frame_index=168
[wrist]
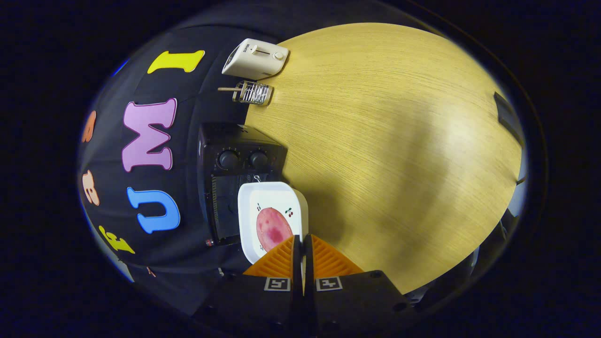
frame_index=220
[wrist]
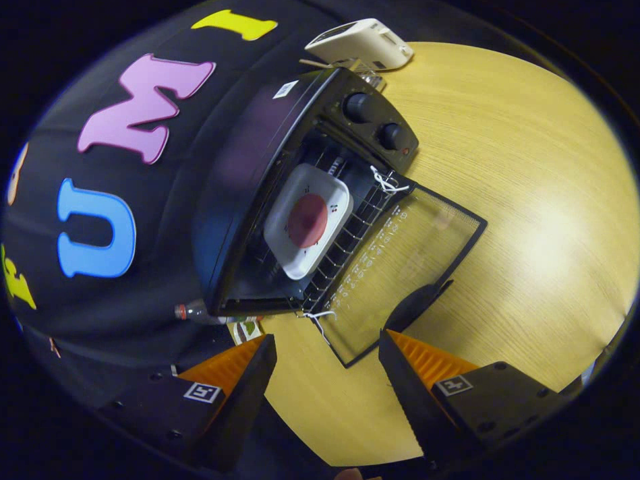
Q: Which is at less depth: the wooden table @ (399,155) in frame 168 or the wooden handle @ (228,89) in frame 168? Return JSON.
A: {"estimate": "wooden table"}
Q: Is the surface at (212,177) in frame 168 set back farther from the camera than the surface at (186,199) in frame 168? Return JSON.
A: {"estimate": false}
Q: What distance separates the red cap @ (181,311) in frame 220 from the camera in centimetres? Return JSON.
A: {"estimate_cm": 31.9}
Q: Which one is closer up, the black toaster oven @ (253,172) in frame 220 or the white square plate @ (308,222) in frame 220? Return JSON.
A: {"estimate": "black toaster oven"}
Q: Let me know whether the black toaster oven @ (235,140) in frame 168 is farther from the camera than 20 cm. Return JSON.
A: {"estimate": true}
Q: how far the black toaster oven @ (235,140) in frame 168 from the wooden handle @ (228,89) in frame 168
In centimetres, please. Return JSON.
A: {"estimate_cm": 25.2}
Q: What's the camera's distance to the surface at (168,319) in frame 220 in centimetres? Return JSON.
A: {"estimate_cm": 65.8}
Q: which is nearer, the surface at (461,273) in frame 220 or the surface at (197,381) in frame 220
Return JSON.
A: {"estimate": "surface at (197,381) in frame 220"}
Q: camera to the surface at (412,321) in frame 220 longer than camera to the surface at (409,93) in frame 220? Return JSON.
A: {"estimate": false}
